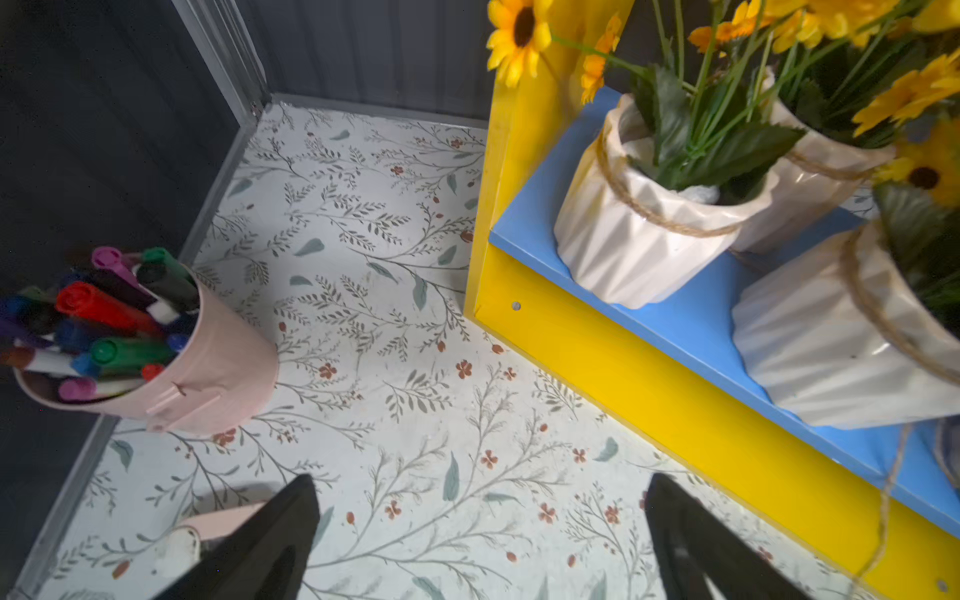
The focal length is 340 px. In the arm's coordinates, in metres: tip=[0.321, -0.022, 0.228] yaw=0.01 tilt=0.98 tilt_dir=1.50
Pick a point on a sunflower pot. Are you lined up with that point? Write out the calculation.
Sunflower pot: pixel (848, 353)
Spot straight below the gripper: (448, 497)
Offset right in the image ≈ 0.172 m
Offset up in the image ≈ 0.053 m
Image right, in the arm's axes = (cos(yaw), sin(yaw)) = (cos(0.01), sin(0.01)) = (1.000, 0.010)
Image up, in the arm's axes = (-sin(yaw), cos(yaw)) = (-0.010, 1.000)
Move = offset right * image right + offset up * image up = 0.172 * (1.000, 0.010) + 0.053 * (-0.010, 1.000) = (0.171, 0.055) m
New position = tip + move = (0.321, -0.022) + (0.171, 0.055) = (0.492, 0.033) m
Distance to move = sqrt(0.171^2 + 0.055^2) = 0.180 m
Lined up (within 0.02 m)? 0.180 >= 0.02, so no
